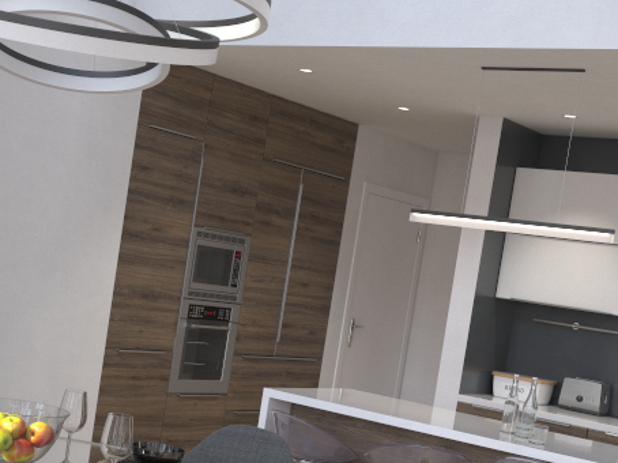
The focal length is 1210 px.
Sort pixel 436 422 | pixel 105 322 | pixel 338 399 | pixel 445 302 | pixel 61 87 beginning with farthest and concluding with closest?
pixel 445 302 → pixel 105 322 → pixel 338 399 → pixel 436 422 → pixel 61 87

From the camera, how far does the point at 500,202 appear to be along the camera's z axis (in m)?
7.37

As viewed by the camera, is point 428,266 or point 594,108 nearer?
point 594,108

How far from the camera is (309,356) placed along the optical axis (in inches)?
327

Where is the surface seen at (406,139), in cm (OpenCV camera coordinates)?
(70, -67, 901)

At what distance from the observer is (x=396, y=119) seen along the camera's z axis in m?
7.99

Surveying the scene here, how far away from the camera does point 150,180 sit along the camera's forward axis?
22.2ft

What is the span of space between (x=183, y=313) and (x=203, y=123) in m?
1.13

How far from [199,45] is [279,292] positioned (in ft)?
16.3

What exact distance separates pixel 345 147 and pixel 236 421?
6.73 ft

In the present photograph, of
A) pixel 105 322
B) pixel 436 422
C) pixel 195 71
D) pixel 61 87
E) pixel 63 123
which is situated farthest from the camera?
pixel 195 71

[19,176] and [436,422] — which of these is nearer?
[436,422]

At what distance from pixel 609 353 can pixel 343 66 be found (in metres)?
2.50

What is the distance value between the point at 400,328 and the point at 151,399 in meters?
2.88

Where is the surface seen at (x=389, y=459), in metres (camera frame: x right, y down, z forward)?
(0.34, 0.97, 5.12)

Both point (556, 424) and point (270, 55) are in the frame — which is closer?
point (270, 55)

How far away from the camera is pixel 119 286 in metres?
6.64

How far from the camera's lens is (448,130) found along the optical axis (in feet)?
26.8

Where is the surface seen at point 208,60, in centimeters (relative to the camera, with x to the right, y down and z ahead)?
(-26, -43, 311)

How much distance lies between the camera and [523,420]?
17.5ft

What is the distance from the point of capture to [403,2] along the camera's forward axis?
562 cm

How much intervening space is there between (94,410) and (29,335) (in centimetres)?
70

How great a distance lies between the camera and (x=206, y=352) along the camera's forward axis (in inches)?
521
